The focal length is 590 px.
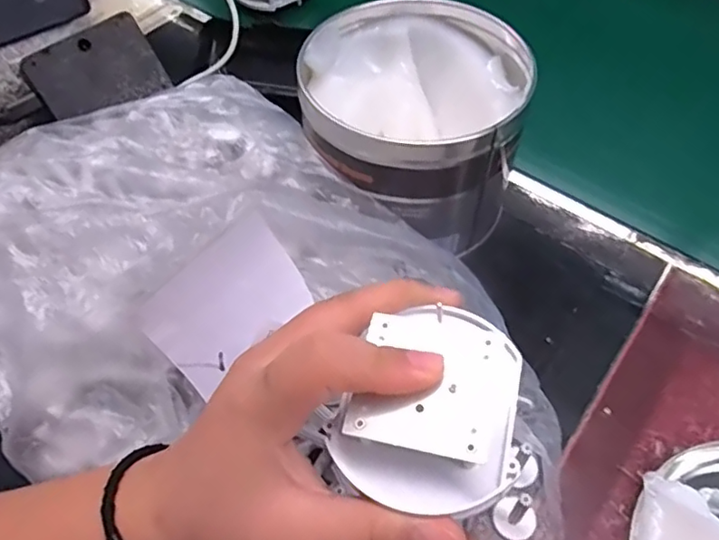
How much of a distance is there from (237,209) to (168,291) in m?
0.05

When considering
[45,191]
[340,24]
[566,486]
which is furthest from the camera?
[340,24]

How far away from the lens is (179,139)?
344mm

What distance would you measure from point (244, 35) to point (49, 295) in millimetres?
273

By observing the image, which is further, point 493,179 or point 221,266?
point 493,179

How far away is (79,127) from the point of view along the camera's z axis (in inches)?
13.69

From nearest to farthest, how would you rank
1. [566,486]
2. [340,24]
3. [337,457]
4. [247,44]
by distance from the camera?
[337,457] < [566,486] < [340,24] < [247,44]

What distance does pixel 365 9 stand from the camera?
13.92 inches

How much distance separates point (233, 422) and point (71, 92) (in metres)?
0.29

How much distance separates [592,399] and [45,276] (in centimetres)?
27.9

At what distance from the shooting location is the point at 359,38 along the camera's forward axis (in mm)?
364

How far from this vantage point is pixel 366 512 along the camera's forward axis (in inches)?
7.20

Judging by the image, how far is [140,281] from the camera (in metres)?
0.26

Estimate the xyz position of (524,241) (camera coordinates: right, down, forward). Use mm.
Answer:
(105, -18, 377)

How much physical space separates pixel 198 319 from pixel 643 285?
0.854ft

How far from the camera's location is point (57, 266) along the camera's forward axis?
0.894 ft

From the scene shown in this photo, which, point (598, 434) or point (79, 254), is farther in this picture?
point (598, 434)

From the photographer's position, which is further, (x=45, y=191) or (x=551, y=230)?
(x=551, y=230)

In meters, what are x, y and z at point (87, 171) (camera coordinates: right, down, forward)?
(-0.151, -0.054, 0.329)

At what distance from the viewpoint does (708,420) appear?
12.10 inches

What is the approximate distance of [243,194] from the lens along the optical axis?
26.5cm

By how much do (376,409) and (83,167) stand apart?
236mm

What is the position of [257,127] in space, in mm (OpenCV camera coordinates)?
(-60, -83, 348)
